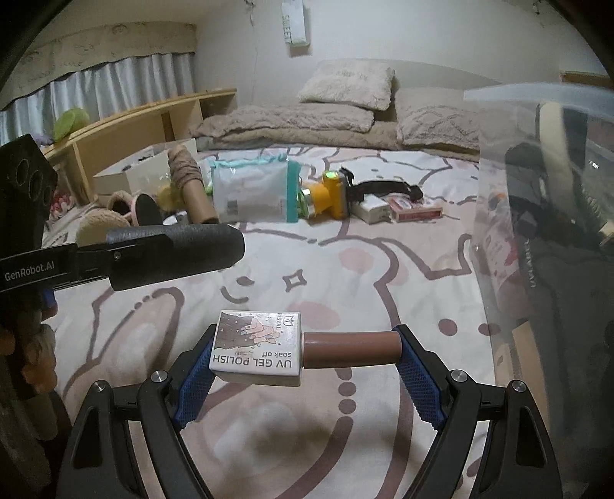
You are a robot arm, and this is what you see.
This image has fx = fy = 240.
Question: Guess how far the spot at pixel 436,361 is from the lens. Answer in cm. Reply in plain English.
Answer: Depth: 8.0 centimeters.

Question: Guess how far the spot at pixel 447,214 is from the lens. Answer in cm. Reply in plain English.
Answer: Depth: 34.5 centimeters.

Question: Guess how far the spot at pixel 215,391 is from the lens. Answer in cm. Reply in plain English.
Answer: Depth: 15.1 centimeters.

